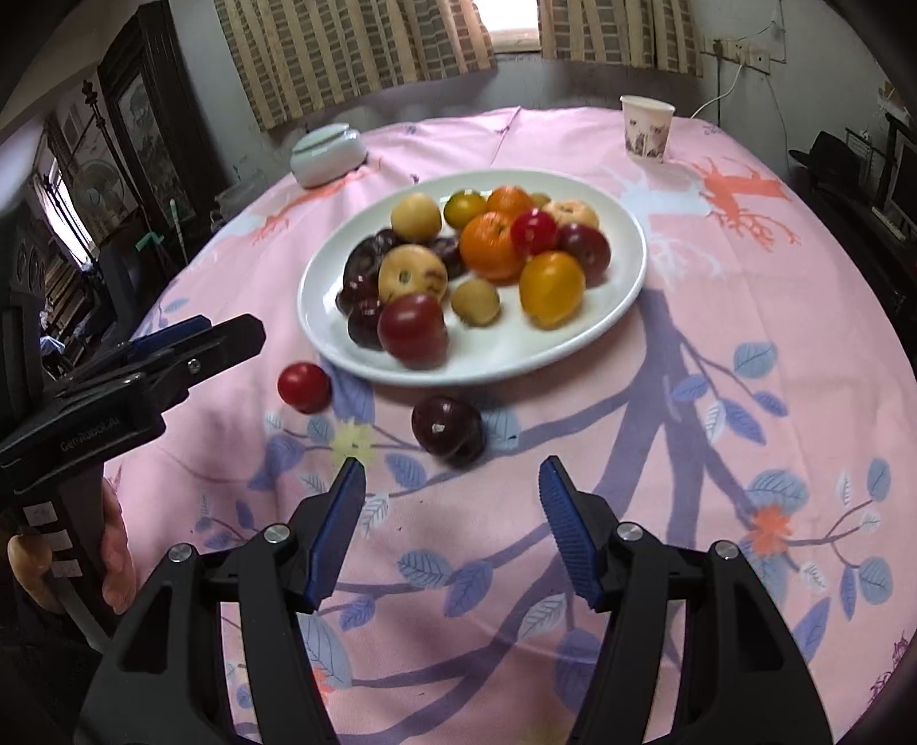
### Suppose the dark cherry @ <447, 428> gets packed so it sits right over the red tomato @ <304, 386>. In the photo, does the dark cherry @ <447, 428> move left or right?
(a) right
(b) left
b

### Would a person facing the camera need to reach to their left to get the red tomato @ <304, 386>?
(a) yes
(b) no
b

